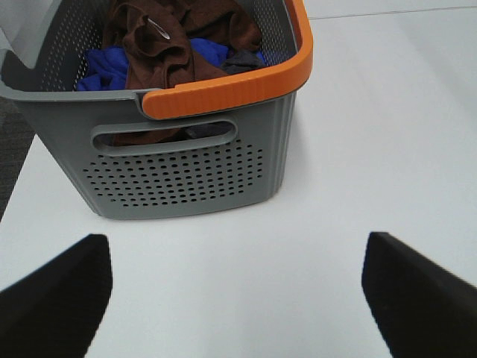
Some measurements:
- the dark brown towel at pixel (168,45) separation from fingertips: 15 inches
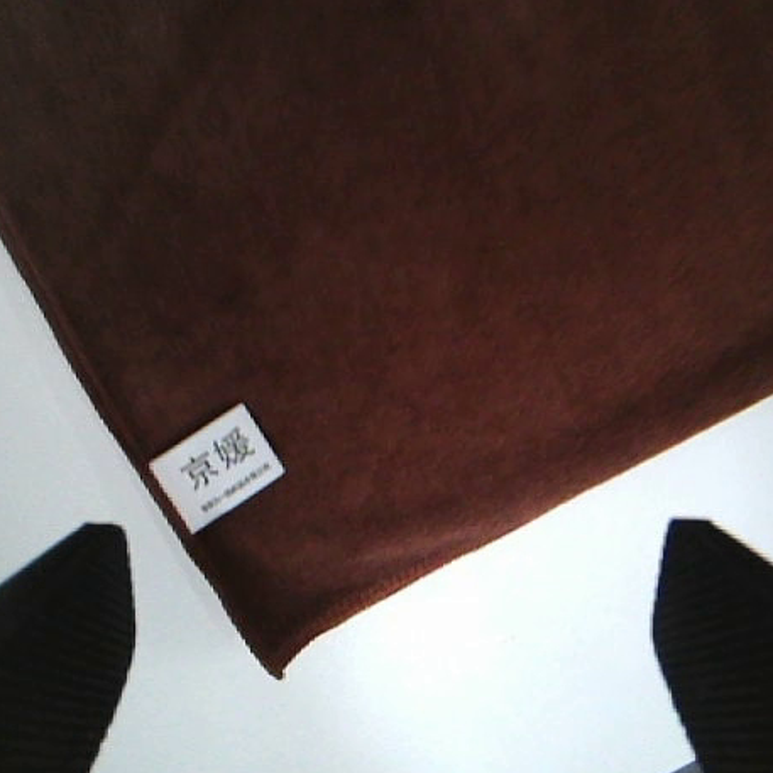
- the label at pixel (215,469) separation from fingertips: 6 inches
